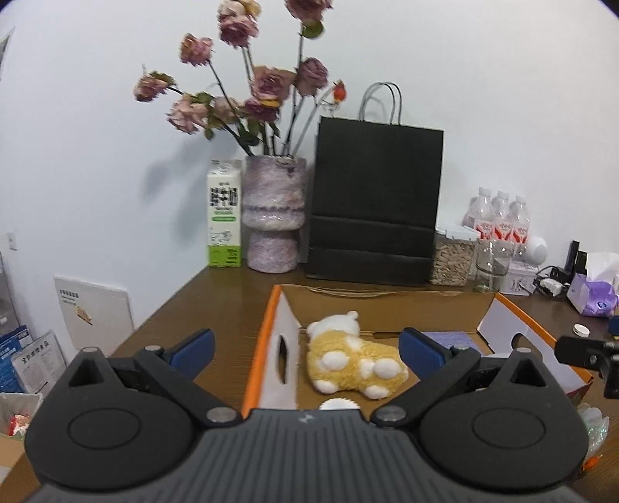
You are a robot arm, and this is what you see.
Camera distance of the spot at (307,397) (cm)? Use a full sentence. The spot at (307,397) sits 26.6 centimetres from the camera.
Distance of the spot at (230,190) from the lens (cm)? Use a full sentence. The distance from the camera to the spot at (230,190) is 57.9 centimetres.
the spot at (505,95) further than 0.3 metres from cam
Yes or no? Yes
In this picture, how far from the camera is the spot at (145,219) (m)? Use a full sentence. The camera sees the spot at (145,219) at a depth of 0.716 metres.
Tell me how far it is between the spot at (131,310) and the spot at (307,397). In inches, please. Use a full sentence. A straight line from the spot at (131,310) to the spot at (307,397) would be 31.3 inches long.
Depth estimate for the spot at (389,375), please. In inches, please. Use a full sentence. The estimated depth of the spot at (389,375) from the camera is 9.8 inches.
